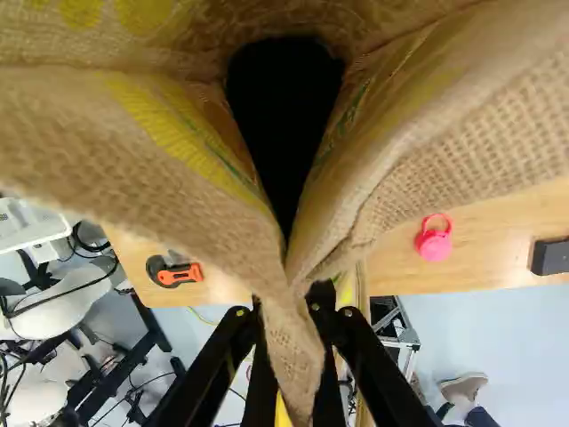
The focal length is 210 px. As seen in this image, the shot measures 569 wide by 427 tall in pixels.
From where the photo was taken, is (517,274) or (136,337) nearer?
(517,274)

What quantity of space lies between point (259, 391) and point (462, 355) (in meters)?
1.871

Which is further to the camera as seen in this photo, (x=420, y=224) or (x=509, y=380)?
(x=509, y=380)

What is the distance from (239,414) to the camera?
77.76 inches

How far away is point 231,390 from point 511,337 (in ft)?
7.066

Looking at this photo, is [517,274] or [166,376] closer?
[517,274]

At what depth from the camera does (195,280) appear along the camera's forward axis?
1.644 feet

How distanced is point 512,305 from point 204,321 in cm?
197.9

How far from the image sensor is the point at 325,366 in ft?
0.308

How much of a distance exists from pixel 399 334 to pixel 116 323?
224.3cm

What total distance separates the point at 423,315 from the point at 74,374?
3.537 metres

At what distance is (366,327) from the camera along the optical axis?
11.3 cm

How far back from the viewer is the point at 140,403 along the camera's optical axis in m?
2.141

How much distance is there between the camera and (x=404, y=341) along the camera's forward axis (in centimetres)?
67.8

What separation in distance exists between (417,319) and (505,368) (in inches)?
28.82

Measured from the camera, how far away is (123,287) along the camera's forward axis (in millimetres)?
830

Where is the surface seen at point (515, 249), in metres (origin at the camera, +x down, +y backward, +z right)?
(0.051, -0.365, 0.398)

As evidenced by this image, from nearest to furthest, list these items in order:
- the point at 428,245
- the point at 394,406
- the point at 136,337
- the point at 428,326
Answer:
the point at 394,406 < the point at 428,245 < the point at 428,326 < the point at 136,337

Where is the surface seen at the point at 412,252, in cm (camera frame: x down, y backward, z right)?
(5.9, -39.9, 22.8)

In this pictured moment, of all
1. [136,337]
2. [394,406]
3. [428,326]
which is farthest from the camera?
[136,337]

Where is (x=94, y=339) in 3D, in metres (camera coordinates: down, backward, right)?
(1.121, -1.954, -1.863)

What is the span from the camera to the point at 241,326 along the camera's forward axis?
0.387 ft

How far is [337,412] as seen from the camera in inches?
3.08
